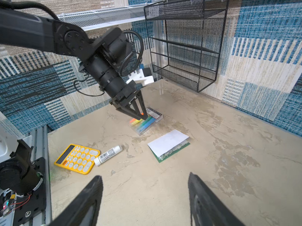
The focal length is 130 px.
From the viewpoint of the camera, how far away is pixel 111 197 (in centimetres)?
34.7

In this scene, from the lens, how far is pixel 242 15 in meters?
0.443

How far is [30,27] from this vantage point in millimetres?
211

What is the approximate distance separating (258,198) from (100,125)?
1.862 feet

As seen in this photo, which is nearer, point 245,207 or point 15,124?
point 245,207

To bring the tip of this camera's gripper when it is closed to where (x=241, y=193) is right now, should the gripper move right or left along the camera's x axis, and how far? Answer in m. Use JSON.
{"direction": "right", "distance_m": 0.227}

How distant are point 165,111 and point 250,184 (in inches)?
14.52

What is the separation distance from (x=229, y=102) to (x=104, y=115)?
1.955 ft

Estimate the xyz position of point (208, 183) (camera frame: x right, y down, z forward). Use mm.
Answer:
(153, 176, 350)

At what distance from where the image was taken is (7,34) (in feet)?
0.663

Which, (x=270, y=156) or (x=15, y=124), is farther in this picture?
(x=15, y=124)

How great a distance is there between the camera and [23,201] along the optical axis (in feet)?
1.144

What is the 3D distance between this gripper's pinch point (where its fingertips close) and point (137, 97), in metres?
0.257

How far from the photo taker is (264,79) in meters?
0.470

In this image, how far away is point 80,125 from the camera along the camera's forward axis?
0.590m

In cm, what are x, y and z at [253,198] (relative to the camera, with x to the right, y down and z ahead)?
(24.3, 19.1, 31.5)

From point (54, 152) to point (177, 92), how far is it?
620mm

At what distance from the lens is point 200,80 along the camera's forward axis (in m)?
0.611

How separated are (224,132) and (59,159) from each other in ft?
1.947

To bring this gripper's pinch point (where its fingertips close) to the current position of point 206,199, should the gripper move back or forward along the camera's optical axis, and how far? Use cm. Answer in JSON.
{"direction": "back", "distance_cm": 2.3}

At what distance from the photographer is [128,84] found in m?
0.319

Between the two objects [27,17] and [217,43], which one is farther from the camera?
[217,43]

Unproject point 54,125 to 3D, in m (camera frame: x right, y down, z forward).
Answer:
(-0.502, 0.061, 0.647)

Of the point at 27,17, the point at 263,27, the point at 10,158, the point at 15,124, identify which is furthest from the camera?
the point at 15,124

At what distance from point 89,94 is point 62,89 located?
12.5 cm

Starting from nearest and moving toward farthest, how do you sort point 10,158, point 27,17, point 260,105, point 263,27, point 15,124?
point 27,17, point 10,158, point 263,27, point 260,105, point 15,124

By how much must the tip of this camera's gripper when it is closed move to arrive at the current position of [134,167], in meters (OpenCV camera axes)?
(-0.050, 0.113, 0.311)
